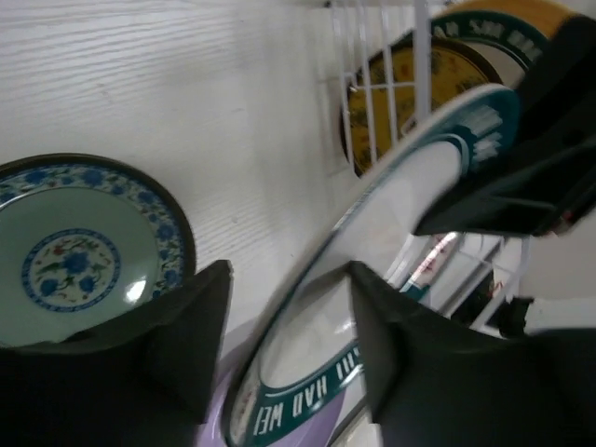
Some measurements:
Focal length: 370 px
When the point at <40, 251> and the point at <384, 384> are compared by camera distance, the farther is the point at <40, 251>.
Measured from the camera, the closer of the point at <106, 411> and the point at <411, 128> is the point at <106, 411>.
Checking the point at <346, 178> against the point at <208, 372>, the one with less depth is the point at <208, 372>.
